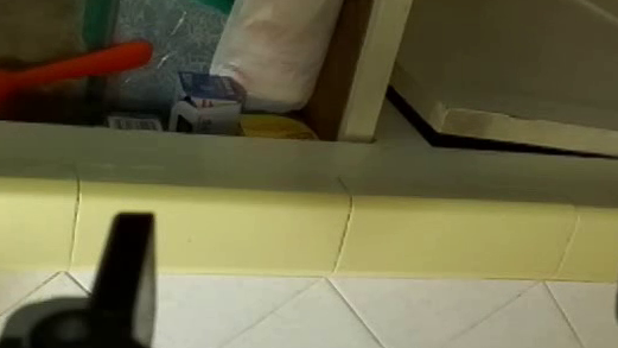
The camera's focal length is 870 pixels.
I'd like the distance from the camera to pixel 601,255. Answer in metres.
0.597 metres

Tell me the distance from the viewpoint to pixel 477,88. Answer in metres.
0.686 metres

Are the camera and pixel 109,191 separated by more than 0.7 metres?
No

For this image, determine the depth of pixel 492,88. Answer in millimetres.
697 millimetres

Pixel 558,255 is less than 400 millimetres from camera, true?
No

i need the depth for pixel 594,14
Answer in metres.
1.076 metres

